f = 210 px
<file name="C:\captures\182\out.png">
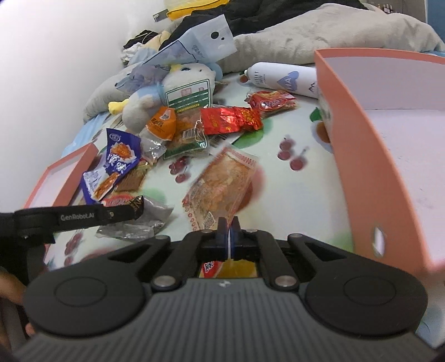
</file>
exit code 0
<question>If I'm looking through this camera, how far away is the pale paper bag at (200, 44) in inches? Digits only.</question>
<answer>15.1</answer>
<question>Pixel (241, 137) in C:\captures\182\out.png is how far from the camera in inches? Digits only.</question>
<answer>13.3</answer>
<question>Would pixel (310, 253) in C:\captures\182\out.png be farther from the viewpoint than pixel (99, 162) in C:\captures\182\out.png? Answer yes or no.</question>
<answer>No</answer>
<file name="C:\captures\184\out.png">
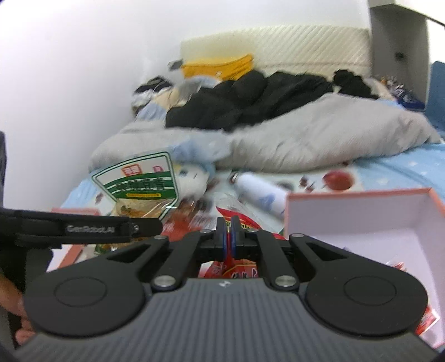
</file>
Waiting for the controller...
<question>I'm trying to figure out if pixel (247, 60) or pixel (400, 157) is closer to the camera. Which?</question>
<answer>pixel (400, 157)</answer>
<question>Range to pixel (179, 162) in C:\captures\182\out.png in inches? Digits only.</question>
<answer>13.6</answer>
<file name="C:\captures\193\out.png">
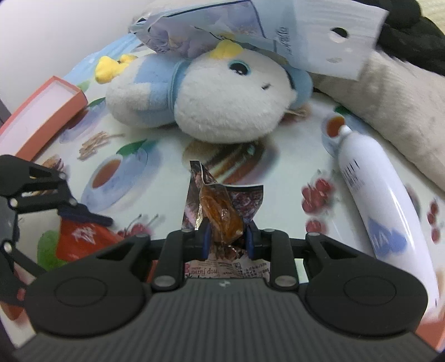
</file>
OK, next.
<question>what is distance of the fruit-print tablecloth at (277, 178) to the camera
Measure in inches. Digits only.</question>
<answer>8.4</answer>
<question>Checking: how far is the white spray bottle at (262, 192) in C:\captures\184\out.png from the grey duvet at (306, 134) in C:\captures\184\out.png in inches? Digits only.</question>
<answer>11.1</answer>
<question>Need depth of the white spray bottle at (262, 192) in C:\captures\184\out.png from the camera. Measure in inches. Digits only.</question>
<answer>18.8</answer>
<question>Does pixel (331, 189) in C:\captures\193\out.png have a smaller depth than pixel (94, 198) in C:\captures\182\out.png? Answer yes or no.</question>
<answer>Yes</answer>
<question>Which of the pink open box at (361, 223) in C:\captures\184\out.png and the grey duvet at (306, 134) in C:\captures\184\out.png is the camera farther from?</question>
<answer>grey duvet</answer>
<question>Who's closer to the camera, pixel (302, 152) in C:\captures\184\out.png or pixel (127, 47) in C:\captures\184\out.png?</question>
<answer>pixel (302, 152) in C:\captures\184\out.png</answer>
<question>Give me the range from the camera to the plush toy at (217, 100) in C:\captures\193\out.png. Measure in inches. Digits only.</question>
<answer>6.9</answer>
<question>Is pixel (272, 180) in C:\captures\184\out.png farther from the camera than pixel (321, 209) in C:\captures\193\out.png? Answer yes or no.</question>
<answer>Yes</answer>
